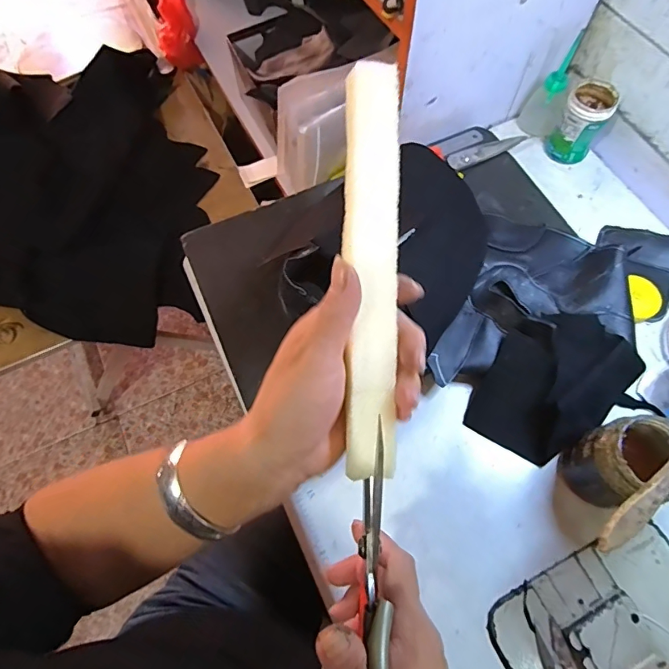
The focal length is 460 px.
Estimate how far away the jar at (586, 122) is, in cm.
54.5
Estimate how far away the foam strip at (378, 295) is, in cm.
24.5
